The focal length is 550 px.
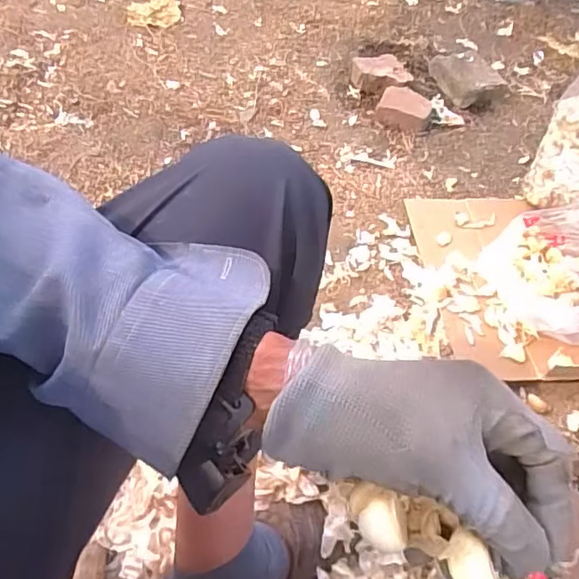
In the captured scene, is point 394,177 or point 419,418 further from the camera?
point 394,177

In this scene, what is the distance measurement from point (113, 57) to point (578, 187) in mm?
1065

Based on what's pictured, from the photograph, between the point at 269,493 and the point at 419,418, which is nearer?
the point at 419,418

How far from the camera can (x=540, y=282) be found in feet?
3.210

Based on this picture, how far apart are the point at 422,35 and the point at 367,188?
0.653 m

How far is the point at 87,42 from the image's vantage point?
1.299 meters

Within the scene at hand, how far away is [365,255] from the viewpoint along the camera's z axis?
3.325ft

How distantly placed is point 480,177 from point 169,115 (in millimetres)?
681

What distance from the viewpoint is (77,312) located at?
0.908 feet

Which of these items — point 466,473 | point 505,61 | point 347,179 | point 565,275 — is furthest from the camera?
point 505,61

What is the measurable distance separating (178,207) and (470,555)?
0.253 meters

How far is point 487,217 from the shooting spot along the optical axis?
1096 millimetres

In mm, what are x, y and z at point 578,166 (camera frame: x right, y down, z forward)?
(545, -234, 1039)

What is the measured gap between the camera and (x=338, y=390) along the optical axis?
10.60 inches

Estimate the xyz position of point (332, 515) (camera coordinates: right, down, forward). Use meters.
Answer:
(0.047, 0.252, 0.673)

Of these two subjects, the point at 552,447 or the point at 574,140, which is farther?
the point at 574,140

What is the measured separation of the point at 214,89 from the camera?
1.231 meters

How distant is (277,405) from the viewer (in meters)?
0.276

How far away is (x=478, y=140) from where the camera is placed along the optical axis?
124.0cm

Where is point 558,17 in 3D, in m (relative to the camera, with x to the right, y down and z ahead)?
(0.836, -0.844, 1.643)

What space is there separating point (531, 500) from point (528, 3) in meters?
1.793

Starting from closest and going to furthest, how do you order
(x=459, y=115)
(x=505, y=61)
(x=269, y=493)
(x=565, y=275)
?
(x=269, y=493) → (x=565, y=275) → (x=459, y=115) → (x=505, y=61)

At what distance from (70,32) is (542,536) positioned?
145.1 centimetres
